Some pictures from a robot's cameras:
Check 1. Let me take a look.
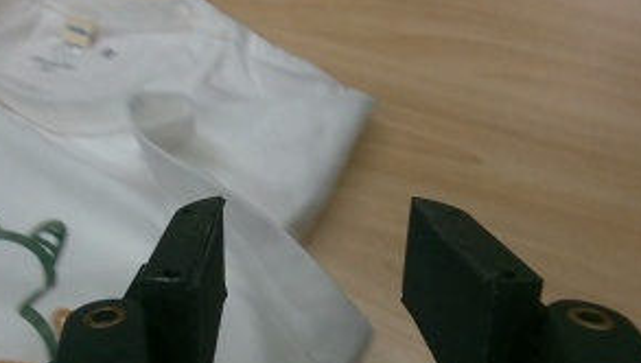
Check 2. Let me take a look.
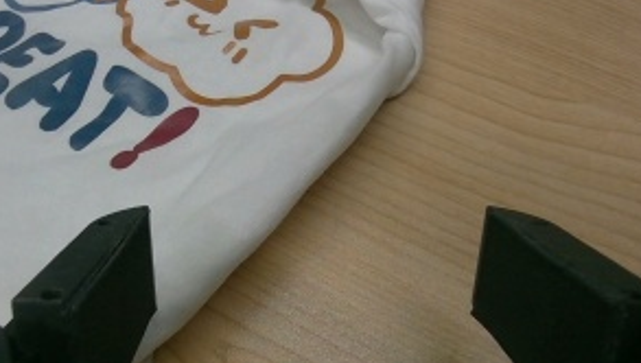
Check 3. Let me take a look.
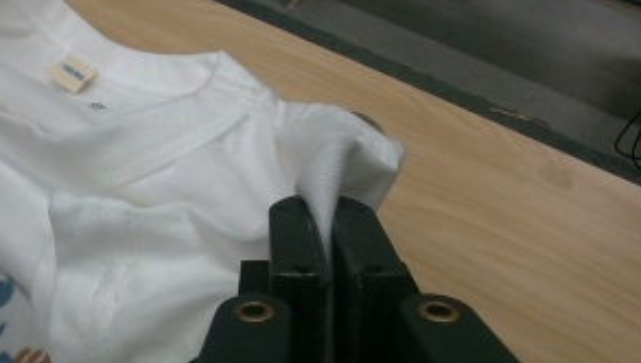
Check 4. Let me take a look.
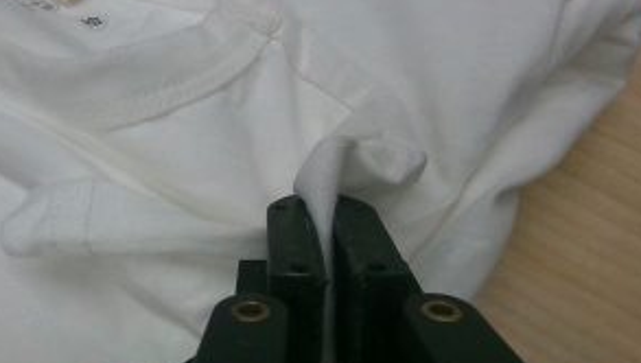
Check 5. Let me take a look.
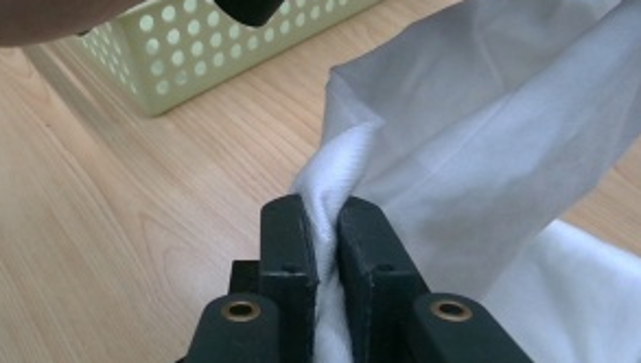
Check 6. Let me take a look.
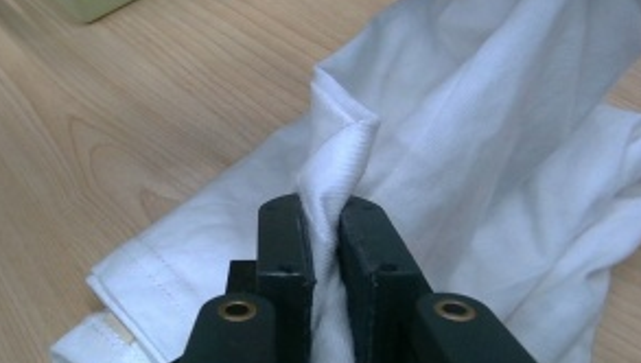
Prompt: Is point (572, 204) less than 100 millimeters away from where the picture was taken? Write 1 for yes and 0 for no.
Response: 0

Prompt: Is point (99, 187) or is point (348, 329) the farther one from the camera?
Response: Point (99, 187).

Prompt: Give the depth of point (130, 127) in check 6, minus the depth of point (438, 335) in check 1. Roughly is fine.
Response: 151 millimeters.

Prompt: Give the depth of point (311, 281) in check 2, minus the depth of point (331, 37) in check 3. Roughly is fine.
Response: -1385 millimeters.

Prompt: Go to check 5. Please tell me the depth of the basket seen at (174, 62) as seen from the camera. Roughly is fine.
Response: 300 millimeters.

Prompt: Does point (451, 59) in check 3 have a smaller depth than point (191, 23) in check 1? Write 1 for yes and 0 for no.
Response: 0

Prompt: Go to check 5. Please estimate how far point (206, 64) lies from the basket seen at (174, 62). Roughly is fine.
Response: 27 millimeters.

